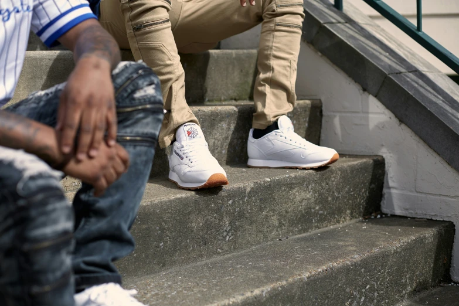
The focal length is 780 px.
Could you tell me how long the white reebok sneaker at column 286, row 149 is in the real world (metres)? A rough figure will do.
Answer:
0.3
If you measured straight from the black ankle sock at column 265, row 131 to the white reebok sneaker at column 286, row 149 with a ruler, what would you get (metres)? A rough figure will do.
Answer:
0.1
Please report the distance between the lens and the white reebok sneaker at column 286, row 149. Use metres. A rough figure will do.
Answer:
2.3
